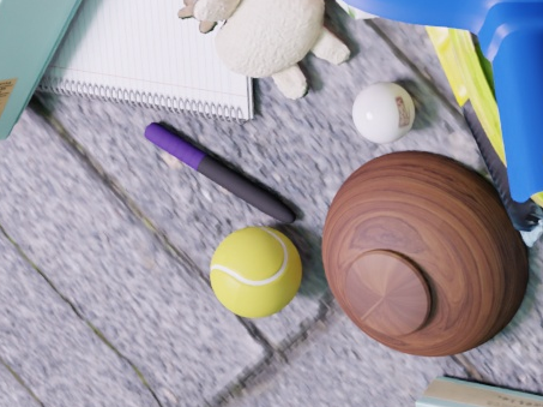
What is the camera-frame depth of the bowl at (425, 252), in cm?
72.6
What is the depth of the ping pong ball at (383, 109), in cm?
71.0
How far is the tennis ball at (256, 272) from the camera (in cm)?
78.6
